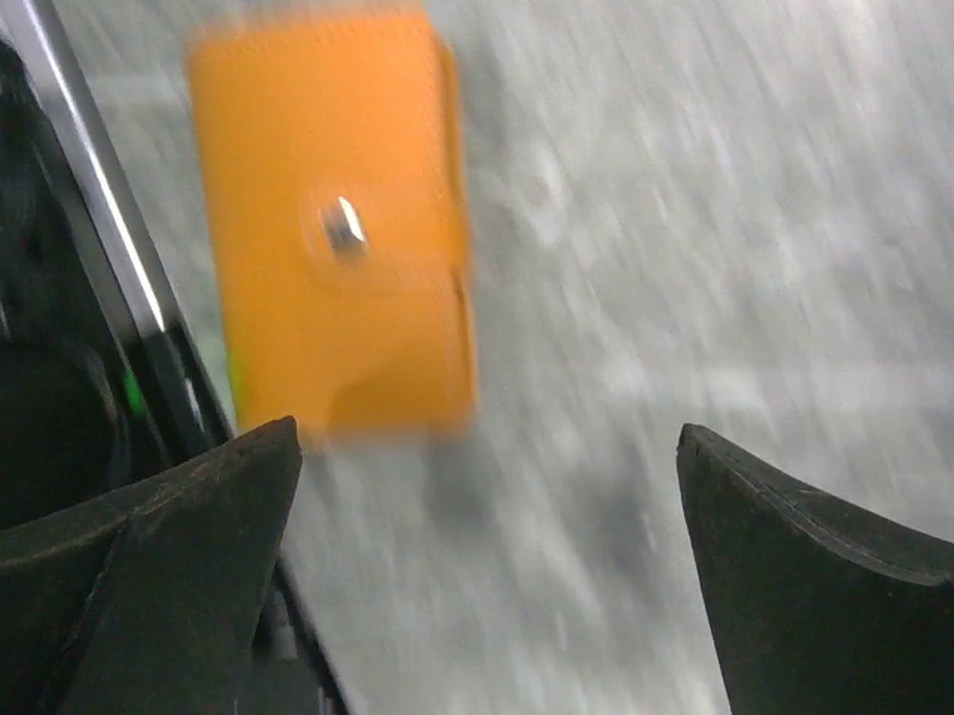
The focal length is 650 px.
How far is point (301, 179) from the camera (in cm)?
16.2
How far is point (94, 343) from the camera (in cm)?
19.7
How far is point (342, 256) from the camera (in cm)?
16.4
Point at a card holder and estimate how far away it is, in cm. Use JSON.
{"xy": [324, 90], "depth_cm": 15.7}
